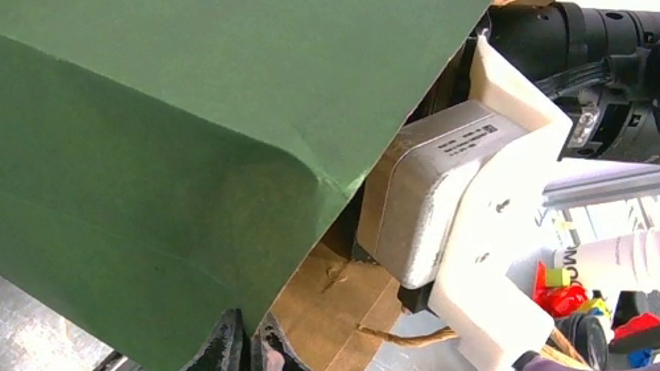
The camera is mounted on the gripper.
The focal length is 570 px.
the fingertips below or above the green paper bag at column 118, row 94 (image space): below
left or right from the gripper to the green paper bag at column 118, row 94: left
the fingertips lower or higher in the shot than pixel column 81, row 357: higher
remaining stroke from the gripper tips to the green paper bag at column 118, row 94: 0.029 meters
